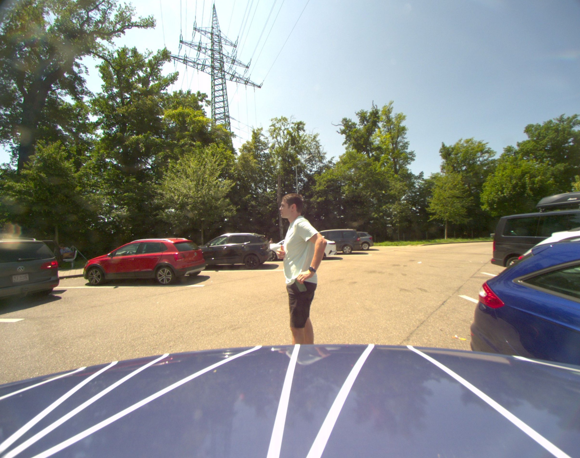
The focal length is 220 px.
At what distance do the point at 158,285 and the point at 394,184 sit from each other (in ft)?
96.1

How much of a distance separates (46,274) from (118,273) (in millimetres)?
1545

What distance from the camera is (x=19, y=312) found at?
17.6 feet

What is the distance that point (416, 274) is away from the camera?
7.76 m

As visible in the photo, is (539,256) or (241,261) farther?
(241,261)

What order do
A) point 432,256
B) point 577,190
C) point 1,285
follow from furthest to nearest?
point 577,190, point 432,256, point 1,285

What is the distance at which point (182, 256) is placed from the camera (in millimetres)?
7160

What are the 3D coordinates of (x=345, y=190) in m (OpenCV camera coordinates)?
(7.12, -4.87, 27.68)

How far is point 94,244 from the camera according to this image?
1911 cm

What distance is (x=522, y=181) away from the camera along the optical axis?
2287cm

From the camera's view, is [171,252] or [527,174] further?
[527,174]

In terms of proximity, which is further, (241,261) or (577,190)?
(577,190)

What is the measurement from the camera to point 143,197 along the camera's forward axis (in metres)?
21.2

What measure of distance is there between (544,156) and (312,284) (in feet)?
228

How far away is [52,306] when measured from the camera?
5.69 metres

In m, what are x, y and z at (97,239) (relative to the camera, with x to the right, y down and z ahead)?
(-16.63, 0.90, 19.64)

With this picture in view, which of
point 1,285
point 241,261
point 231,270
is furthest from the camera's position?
point 231,270

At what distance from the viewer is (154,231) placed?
2113 cm

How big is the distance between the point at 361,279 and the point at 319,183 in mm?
21610

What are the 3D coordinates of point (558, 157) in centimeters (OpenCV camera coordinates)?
(5548, -1483, 4348)

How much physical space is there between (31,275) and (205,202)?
34.4 ft

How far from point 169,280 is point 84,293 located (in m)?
2.60

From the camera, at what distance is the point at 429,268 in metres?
8.77
